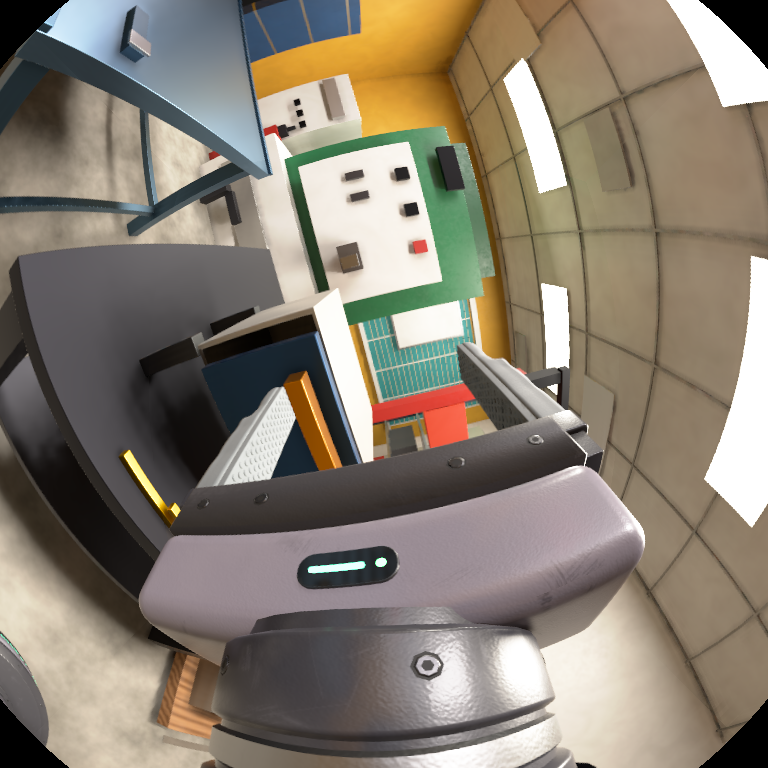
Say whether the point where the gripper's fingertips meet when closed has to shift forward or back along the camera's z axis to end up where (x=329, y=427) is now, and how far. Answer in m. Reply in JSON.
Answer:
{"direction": "forward", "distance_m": 0.206}

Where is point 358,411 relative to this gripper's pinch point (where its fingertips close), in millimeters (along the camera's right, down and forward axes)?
(-36, 47, 320)

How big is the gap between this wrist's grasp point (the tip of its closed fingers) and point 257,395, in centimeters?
24.2

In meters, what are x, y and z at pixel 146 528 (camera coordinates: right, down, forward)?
(-0.327, 0.199, 0.286)

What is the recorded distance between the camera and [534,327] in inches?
157.19

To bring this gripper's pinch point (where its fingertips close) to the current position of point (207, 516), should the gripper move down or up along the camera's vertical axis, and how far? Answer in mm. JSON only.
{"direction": "down", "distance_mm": 36}

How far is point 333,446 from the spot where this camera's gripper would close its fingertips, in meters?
0.236

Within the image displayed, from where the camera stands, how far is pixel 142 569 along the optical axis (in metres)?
0.563

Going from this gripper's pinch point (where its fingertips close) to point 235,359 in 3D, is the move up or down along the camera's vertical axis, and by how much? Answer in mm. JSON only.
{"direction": "up", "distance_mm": 30}

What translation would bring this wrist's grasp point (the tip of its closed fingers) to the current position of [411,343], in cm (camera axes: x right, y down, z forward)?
(46.8, -67.8, 478.6)

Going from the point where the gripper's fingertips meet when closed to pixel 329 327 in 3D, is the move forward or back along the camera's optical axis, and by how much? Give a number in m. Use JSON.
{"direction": "forward", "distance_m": 0.231}

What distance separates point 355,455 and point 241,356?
205 millimetres

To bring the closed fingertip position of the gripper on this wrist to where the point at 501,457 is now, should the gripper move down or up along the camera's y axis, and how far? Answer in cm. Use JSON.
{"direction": "down", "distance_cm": 1.8}

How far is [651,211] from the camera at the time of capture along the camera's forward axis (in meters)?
1.301

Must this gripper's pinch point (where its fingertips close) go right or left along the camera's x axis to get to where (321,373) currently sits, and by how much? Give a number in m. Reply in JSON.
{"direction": "left", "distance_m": 0.069}

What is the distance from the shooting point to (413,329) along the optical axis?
192.07 inches

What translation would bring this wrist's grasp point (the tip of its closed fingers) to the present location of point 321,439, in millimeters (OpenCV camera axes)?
(-70, 69, 175)

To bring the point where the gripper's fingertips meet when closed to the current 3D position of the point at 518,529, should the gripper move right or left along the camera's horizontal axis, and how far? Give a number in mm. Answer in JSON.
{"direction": "right", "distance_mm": 31}

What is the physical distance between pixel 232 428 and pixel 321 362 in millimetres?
169

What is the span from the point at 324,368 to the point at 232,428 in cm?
16.8
